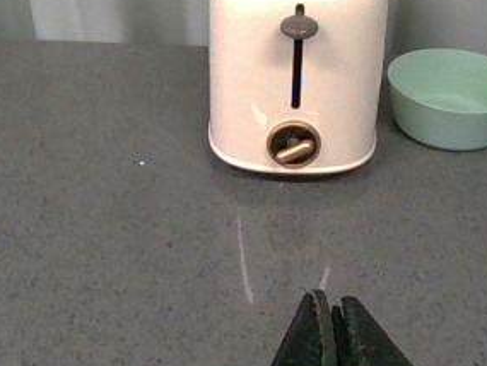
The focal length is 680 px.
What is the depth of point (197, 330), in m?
0.41
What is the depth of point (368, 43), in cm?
47.1
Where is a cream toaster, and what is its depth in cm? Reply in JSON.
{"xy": [296, 28], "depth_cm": 43.2}
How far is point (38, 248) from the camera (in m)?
0.47
